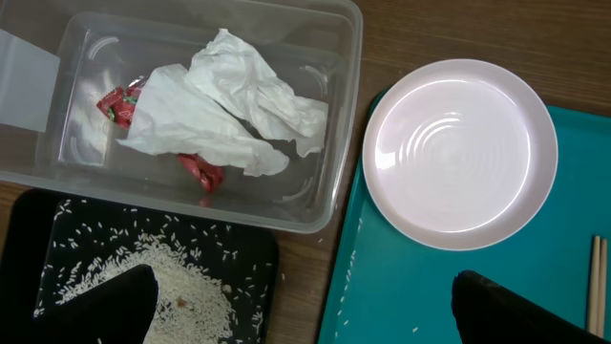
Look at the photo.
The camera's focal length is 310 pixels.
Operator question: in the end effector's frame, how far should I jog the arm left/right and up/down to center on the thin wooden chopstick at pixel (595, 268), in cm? You'd move 29.4cm right and 15.3cm down.
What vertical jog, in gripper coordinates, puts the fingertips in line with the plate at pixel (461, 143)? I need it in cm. Move 4.2cm down.
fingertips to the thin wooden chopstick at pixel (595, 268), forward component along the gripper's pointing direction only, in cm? Still 16.8cm.
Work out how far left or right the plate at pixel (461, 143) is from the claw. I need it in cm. Probably 16.2cm right.
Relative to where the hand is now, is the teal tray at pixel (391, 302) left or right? Easy: right.
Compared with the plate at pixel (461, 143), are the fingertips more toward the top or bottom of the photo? The fingertips are closer to the bottom edge than the plate at pixel (461, 143).
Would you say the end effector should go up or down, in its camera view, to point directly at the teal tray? Shift down, then it points at the teal tray.
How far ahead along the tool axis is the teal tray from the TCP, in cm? 15.9cm or so.
